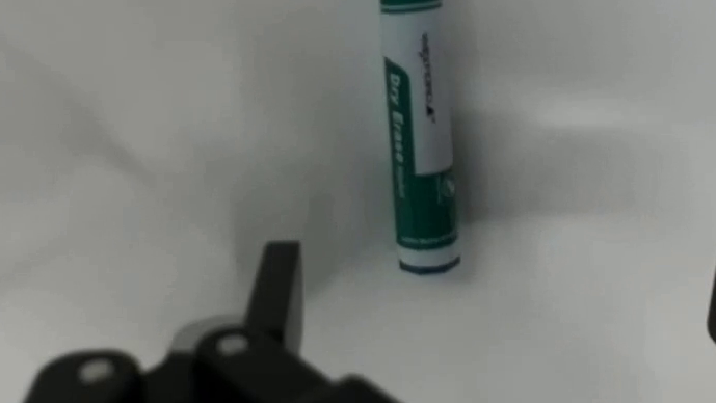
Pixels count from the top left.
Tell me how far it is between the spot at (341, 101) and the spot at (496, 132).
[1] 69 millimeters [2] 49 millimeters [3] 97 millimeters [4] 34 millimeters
[2]
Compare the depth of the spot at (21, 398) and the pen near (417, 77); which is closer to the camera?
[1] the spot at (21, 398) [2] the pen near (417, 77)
[2]
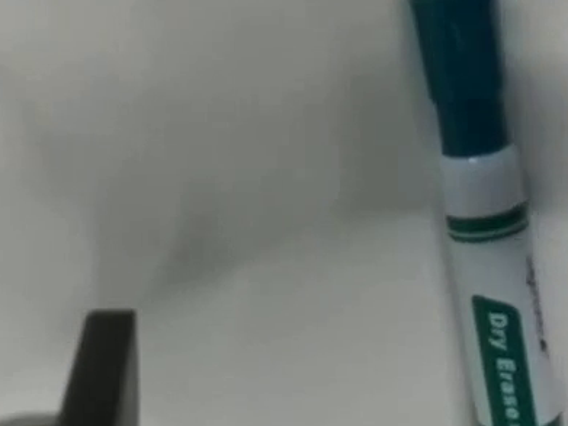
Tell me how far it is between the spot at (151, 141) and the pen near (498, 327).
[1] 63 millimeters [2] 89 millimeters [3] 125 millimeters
[2]
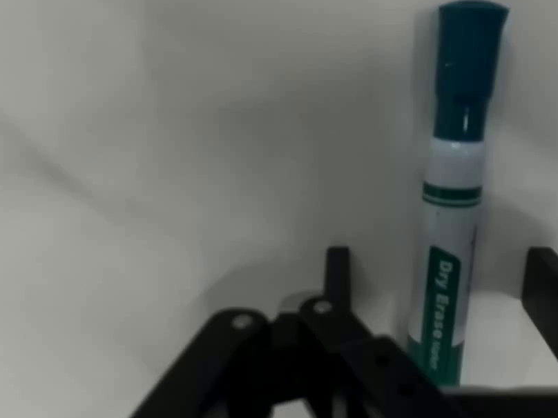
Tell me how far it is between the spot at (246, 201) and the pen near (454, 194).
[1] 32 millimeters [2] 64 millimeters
[2]
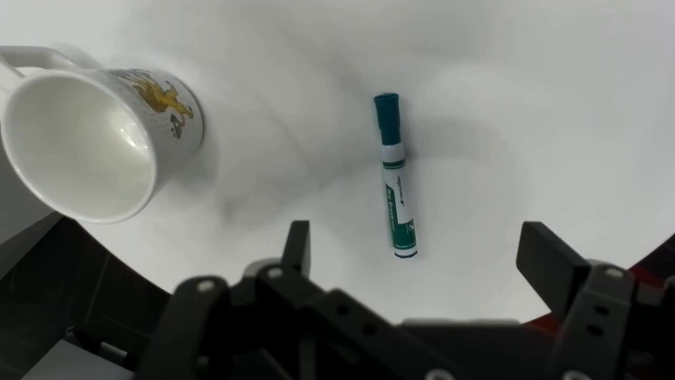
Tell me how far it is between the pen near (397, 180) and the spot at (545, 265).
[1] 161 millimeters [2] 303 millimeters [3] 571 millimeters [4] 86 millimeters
[1]
